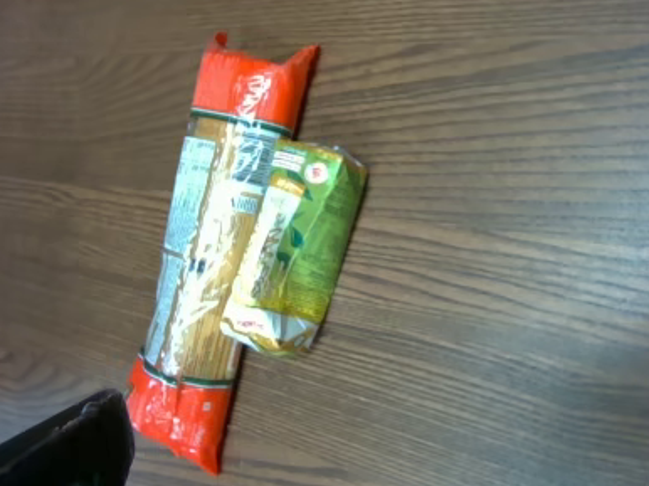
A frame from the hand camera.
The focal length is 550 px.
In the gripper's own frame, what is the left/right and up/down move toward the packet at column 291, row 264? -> left 6.7 centimeters; down 9.5 centimeters
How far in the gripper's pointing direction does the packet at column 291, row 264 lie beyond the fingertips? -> 22.7 centimeters
